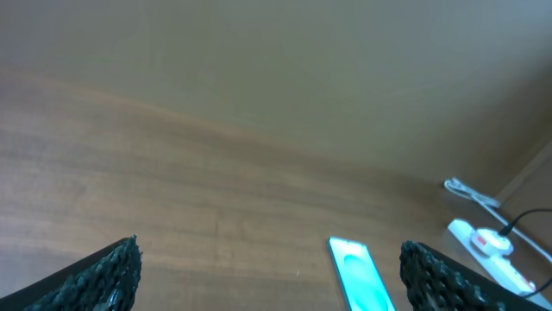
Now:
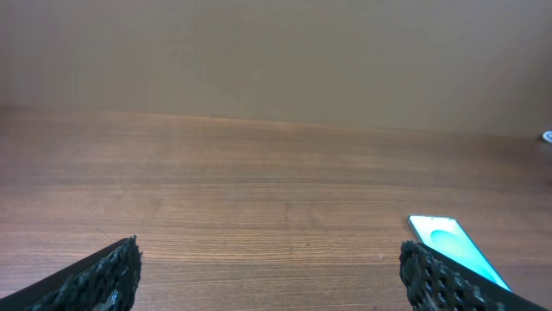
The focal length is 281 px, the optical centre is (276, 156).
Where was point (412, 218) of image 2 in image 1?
[331, 240]
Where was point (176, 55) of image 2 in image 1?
[131, 36]
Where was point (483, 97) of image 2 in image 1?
[406, 142]
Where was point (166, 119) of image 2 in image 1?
[106, 99]
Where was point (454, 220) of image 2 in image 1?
[365, 247]
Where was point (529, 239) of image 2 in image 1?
hidden
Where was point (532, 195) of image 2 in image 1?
[426, 233]
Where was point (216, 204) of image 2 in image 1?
[147, 201]
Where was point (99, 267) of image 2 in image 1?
on the gripper
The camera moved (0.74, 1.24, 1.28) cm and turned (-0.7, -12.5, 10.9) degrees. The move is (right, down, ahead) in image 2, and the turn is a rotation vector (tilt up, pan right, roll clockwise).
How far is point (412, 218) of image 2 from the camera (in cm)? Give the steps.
Same point in image 1: (331, 240)
Lens distortion: small
With the camera's turn undone = (331, 240) rotated by (0.7, 12.5, -10.9) degrees = (414, 224)
Disparity in y = 224 − 218 = 6 px, too small to triangulate
Depth by eye ≈ 38.1 cm
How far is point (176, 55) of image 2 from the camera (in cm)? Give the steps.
Same point in image 1: (131, 36)
Lens distortion: small
With the camera's turn undone = (131, 36) rotated by (0.7, 12.5, -10.9) degrees = (183, 64)
Disparity in y = 64 − 55 = 9 px, too small to triangulate
Depth by eye ≈ 54.8 cm
